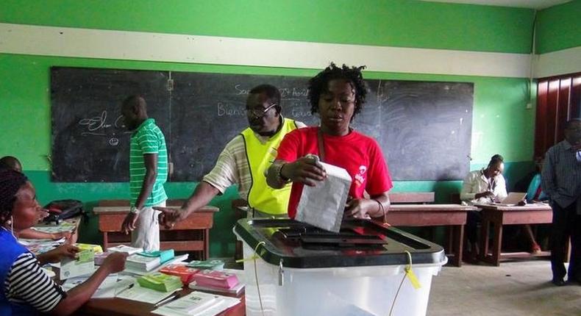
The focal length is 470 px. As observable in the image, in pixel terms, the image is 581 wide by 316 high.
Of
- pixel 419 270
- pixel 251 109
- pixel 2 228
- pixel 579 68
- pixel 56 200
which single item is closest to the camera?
pixel 419 270

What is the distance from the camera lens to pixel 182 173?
16.7ft

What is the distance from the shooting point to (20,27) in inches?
183

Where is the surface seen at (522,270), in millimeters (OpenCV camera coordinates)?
(2508, 1212, 5078)

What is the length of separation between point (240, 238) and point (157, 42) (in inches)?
163

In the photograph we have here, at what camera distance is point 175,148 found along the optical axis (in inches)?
199

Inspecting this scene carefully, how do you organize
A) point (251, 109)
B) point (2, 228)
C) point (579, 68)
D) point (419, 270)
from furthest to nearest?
point (579, 68)
point (251, 109)
point (2, 228)
point (419, 270)

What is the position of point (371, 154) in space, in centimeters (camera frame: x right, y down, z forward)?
(28, -1, 164)

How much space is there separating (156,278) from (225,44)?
373 centimetres

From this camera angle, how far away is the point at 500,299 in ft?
13.2

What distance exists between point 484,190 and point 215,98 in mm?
3382

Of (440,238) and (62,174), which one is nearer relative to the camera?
(62,174)

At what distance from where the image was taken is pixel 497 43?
6.05m

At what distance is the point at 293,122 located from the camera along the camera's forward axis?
2.29m

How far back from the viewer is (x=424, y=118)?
18.9ft

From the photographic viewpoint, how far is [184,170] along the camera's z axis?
16.7 feet

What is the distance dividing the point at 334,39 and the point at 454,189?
7.94 ft

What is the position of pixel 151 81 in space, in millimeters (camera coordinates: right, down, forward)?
(-1463, -811, 4957)

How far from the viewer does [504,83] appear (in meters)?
6.11

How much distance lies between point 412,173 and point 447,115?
0.86 metres

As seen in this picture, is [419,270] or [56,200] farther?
[56,200]

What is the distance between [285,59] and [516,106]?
3195mm

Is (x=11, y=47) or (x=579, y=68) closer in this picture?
(x=11, y=47)
